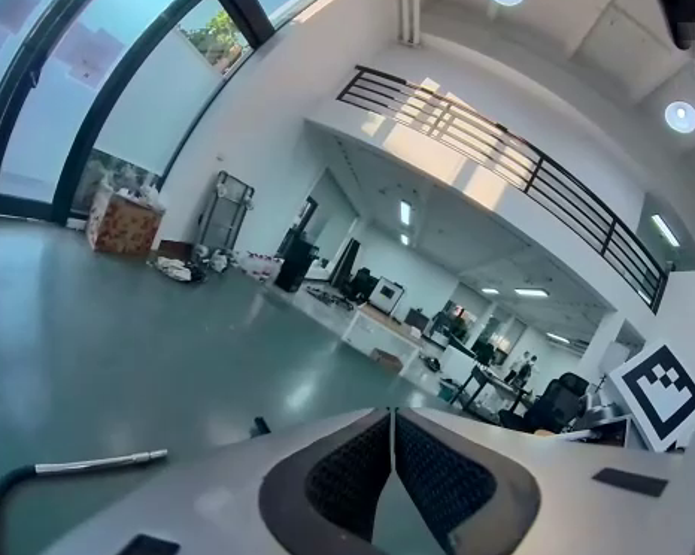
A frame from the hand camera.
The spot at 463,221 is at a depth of 3.55 meters.
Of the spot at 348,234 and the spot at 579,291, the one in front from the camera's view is the spot at 579,291.
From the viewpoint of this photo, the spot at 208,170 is 2.28 meters away.
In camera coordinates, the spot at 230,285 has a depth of 2.50 meters.
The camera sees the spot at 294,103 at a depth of 2.62 meters.
